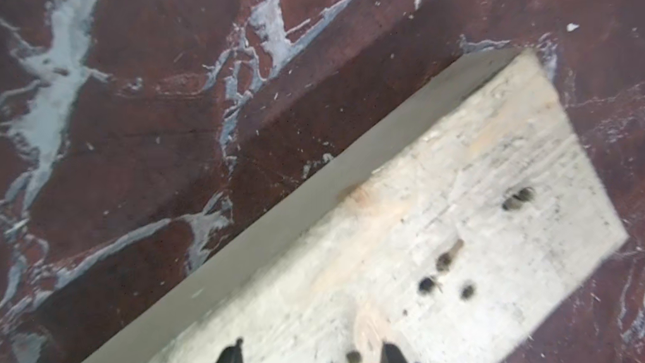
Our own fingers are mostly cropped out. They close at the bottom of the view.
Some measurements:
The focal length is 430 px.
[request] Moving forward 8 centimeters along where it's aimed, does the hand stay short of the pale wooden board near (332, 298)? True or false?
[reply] false
